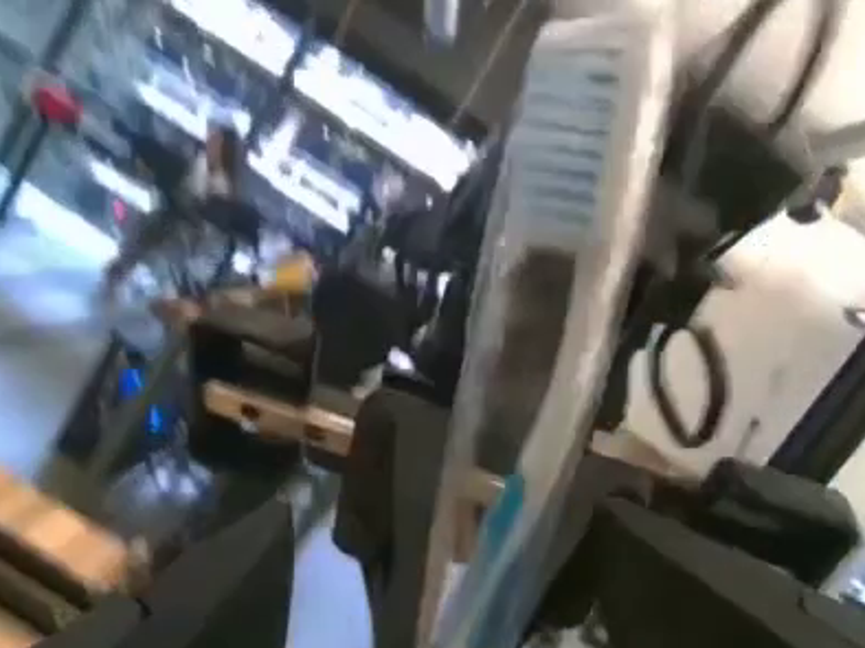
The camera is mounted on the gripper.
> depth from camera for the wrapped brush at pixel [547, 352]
roughly 10.0 centimetres
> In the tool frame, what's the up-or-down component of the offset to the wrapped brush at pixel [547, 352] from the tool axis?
2.8 centimetres up
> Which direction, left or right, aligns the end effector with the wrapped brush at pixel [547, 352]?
right
